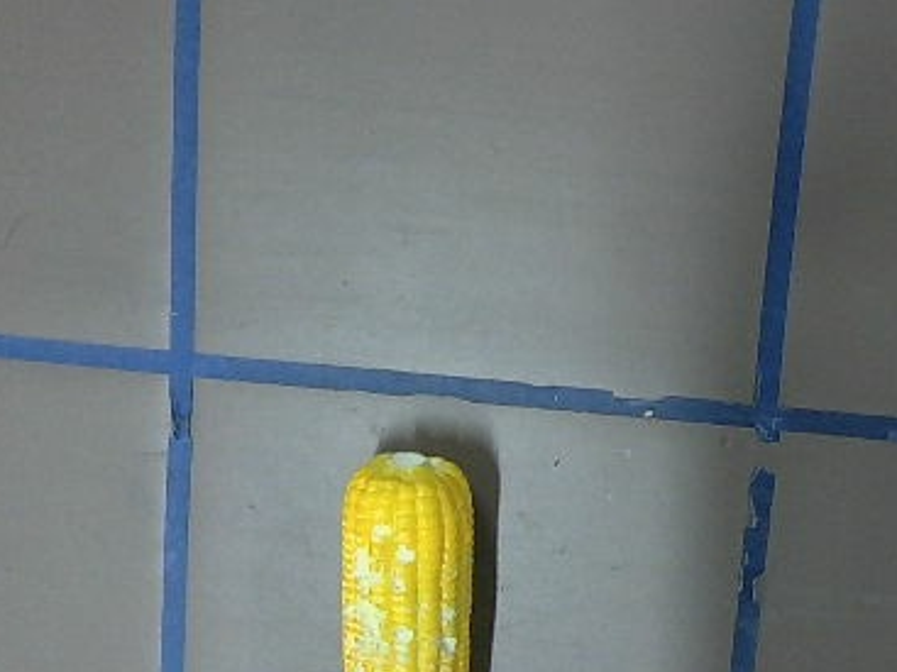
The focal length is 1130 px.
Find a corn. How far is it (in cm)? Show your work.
Position in the image: (406, 577)
Opposite edges: (345, 664), (468, 664)
Apparent size = 468 - 345 = 123 px
Physical size ≈ 4.6 cm
Distance = focal length · physical size / apparent size = 1130 · 4.6 / 123 = 42.3 cm
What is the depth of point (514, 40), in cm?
43.9
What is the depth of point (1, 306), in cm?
46.2
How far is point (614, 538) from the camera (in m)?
0.467
